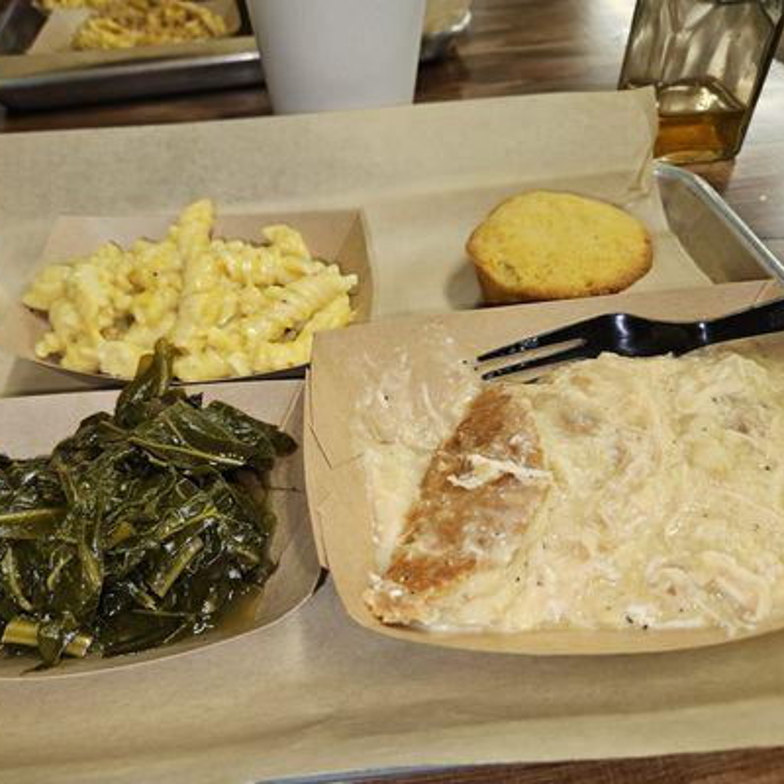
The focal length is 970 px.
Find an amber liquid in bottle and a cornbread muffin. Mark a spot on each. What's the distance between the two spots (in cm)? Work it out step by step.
Amber liquid in bottle: at (698, 122), depth: about 43.9 cm
Cornbread muffin: at (557, 249), depth: about 37.3 cm
Difference across the image: about 10.4 cm
Depth difference = 43.9 - 37.3 = 6.6 cm
Distance = sqrt(difference across the image^2 + depth difference^2) = sqrt(10.4^2 + 6.6^2) = 12.3 cm
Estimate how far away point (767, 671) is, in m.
0.265
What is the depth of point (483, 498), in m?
0.277
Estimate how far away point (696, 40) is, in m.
0.426
